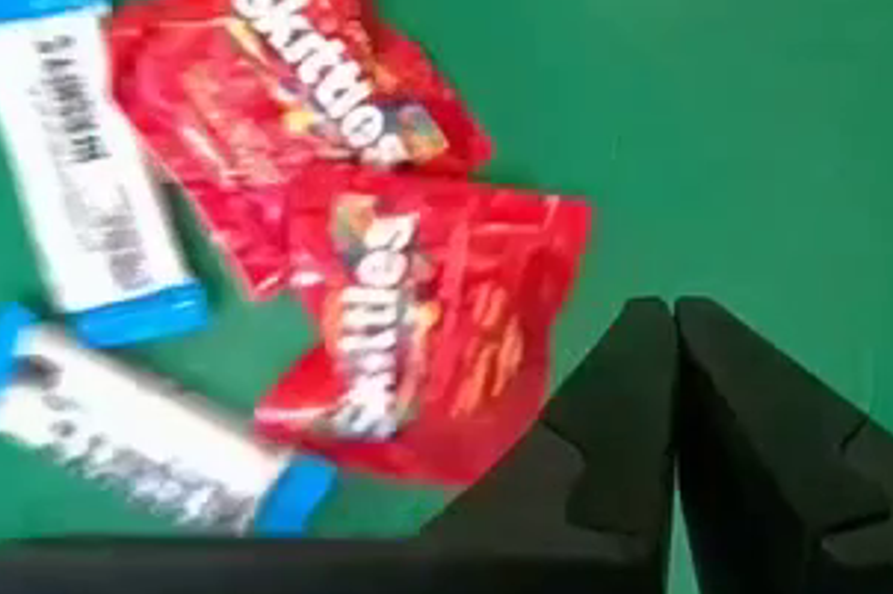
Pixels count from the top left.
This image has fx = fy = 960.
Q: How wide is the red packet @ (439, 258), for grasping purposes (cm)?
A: 6.2 cm
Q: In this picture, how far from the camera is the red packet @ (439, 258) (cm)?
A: 24.1 cm
